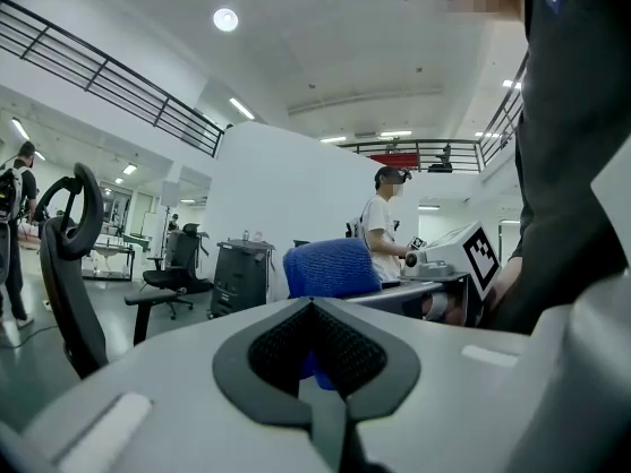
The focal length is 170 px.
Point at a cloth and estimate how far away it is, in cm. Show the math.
Pixel: (332, 269)
Edge pixels: (286, 275), (372, 263)
Apparent span = √((372 - 286)² + (275 - 263)²) = 87 px
Actual span ≈ 8.1 cm
Distance from the camera = focal length · actual span / apparent span = 170 · 8.1 / 87 = 15.8 cm
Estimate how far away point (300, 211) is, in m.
2.447
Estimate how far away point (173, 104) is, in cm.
269.9
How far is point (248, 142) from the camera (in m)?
3.333
